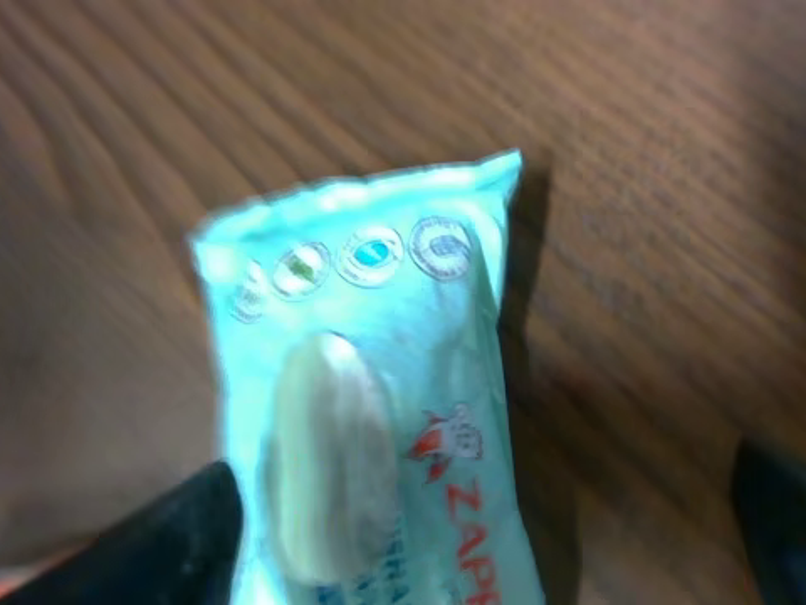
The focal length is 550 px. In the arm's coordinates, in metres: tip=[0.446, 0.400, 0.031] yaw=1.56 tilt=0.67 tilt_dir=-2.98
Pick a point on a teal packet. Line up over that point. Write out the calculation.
Teal packet: pixel (350, 268)
Where the gripper would land: (473, 496)
Gap right in the image ≈ -0.024 m
Gap up in the image ≈ 0.044 m
Image right, in the arm's axes = (cos(yaw), sin(yaw)) = (cos(1.56), sin(1.56)) = (0.011, 1.000)
Image up, in the arm's axes = (-sin(yaw), cos(yaw)) = (-1.000, 0.011)
Move = gap right × image right + gap up × image up = -0.024 × (0.011, 1.000) + 0.044 × (-1.000, 0.011) = (-0.044, -0.024) m
Goal = tip + move = (0.446, 0.400) + (-0.044, -0.024) = (0.402, 0.376) m
Length of the move = √((-0.044)² + (-0.024)²) = 0.050 m
Lined up already (within 0.02 m)? 0.050 ≥ 0.02, so no
